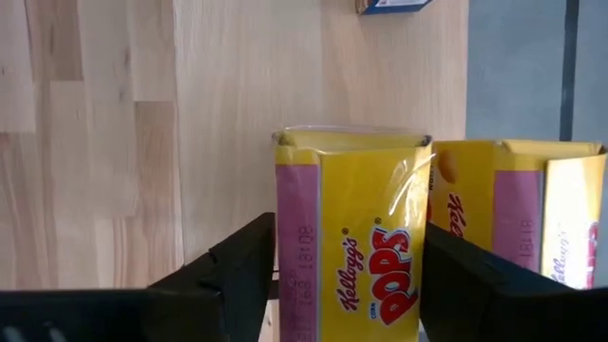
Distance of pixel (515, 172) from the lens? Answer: 8.9 cm
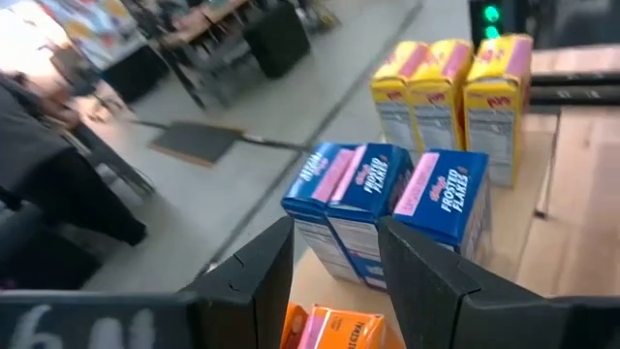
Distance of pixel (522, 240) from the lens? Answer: 27.1 cm
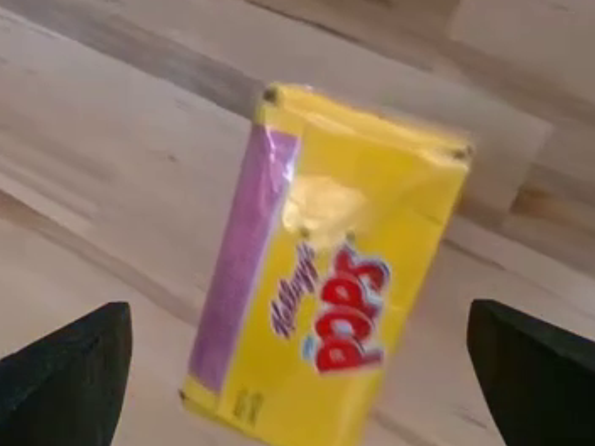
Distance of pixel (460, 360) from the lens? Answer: 22.3 cm
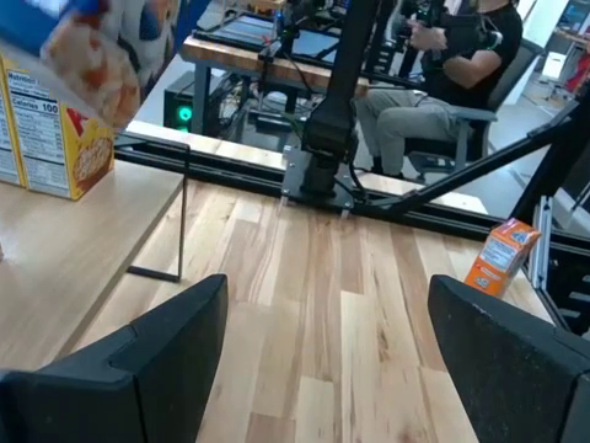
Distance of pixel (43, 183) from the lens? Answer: 32.8 cm
